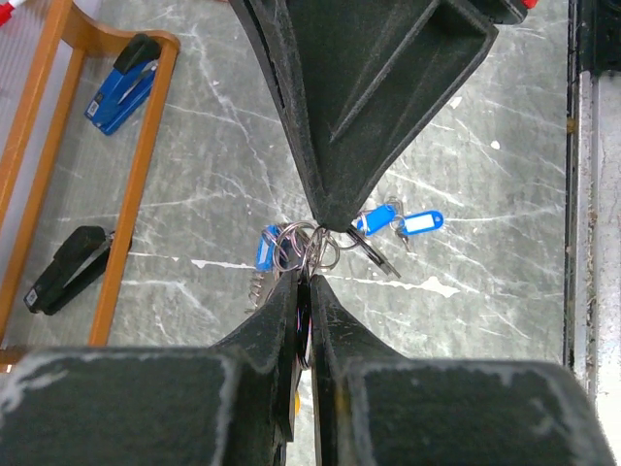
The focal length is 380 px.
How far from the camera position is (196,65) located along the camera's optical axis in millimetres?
564

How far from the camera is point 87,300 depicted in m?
0.519

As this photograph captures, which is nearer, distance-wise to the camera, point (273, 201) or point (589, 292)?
point (589, 292)

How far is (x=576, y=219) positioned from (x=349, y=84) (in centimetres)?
40.0

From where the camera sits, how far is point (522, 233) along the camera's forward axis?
0.409 m

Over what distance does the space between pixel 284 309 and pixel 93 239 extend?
0.449 meters

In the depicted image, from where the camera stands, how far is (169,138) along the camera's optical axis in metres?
0.547

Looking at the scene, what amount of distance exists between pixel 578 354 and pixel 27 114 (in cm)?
61.9

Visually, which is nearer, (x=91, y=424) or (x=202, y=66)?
(x=91, y=424)

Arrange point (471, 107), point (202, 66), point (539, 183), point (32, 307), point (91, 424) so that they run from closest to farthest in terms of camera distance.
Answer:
point (91, 424)
point (539, 183)
point (471, 107)
point (32, 307)
point (202, 66)

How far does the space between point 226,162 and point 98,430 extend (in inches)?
20.01

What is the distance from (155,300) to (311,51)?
46.4 cm

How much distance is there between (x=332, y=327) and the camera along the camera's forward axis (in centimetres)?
9.2

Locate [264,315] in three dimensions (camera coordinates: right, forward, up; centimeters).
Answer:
(-1.2, 9.8, -2.0)

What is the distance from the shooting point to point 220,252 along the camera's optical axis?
48.9cm

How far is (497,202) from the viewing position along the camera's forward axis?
422 millimetres

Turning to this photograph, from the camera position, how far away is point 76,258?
1.548ft

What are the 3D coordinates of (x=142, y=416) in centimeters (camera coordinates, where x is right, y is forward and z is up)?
(-1.3, 3.0, -1.4)

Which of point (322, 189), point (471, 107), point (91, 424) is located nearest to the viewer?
point (91, 424)

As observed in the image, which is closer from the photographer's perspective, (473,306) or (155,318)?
(473,306)

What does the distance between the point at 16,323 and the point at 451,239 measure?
60.1cm

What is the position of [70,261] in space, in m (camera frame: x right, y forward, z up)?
(-0.300, 0.473, -0.033)

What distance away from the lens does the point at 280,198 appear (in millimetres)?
485
